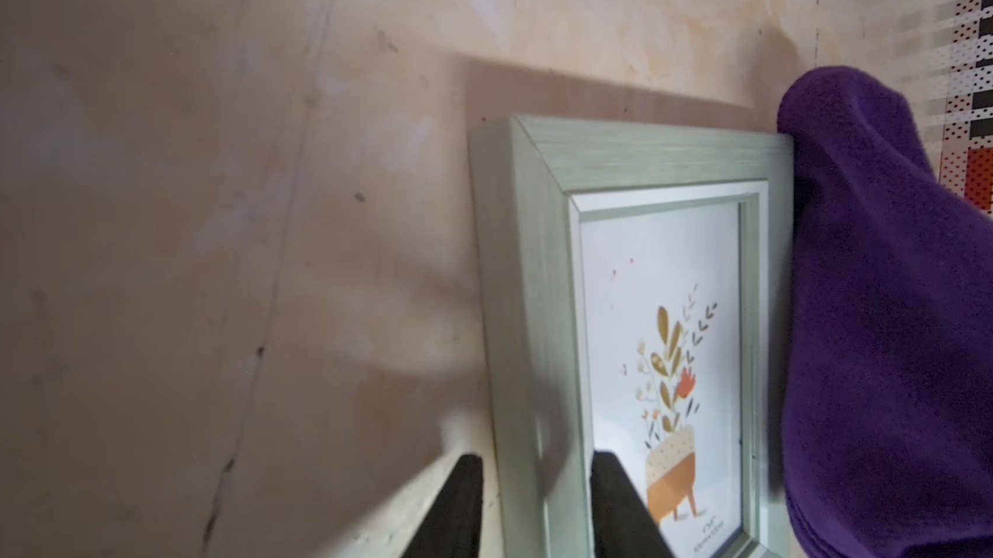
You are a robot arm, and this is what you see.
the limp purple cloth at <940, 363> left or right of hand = right
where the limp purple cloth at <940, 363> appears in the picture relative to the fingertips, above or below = above
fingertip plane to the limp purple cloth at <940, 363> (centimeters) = 4.2
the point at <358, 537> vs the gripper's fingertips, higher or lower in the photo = lower
